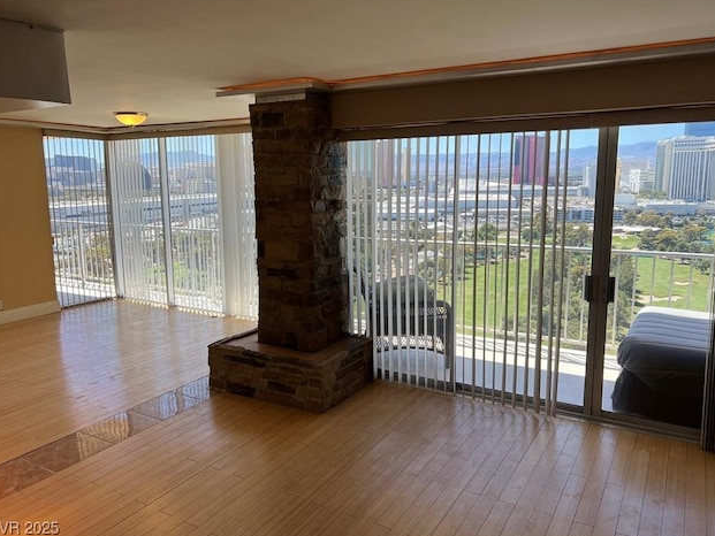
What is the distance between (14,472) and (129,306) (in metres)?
4.05

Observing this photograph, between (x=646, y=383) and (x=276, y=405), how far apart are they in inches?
98.4

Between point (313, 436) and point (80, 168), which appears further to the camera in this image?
point (80, 168)

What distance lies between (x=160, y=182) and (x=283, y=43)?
178 inches

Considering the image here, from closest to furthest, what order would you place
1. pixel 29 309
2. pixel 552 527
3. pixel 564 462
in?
pixel 552 527, pixel 564 462, pixel 29 309

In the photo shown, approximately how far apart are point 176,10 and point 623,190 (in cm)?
271

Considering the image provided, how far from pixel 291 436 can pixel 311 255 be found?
50.2 inches

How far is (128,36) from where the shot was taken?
248 centimetres

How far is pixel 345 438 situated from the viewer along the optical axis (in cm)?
343

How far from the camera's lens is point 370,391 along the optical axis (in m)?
4.16

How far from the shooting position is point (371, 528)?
8.41 ft

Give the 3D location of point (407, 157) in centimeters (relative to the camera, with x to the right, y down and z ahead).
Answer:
(36, -80, 392)

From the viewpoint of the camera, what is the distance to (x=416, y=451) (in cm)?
327

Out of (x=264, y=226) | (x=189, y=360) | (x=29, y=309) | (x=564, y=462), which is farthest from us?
(x=29, y=309)

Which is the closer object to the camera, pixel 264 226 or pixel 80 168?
pixel 264 226

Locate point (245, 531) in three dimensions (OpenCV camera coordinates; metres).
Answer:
(-0.52, 1.24, 2.54)

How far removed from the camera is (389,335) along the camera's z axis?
426 centimetres

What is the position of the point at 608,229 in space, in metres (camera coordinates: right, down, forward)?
(1.58, -0.24, 3.41)

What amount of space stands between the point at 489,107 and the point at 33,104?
2488 mm

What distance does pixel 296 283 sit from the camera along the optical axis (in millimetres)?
4041

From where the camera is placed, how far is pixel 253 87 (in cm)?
382

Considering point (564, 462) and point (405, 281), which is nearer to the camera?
point (564, 462)

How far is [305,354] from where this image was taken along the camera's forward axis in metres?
3.96
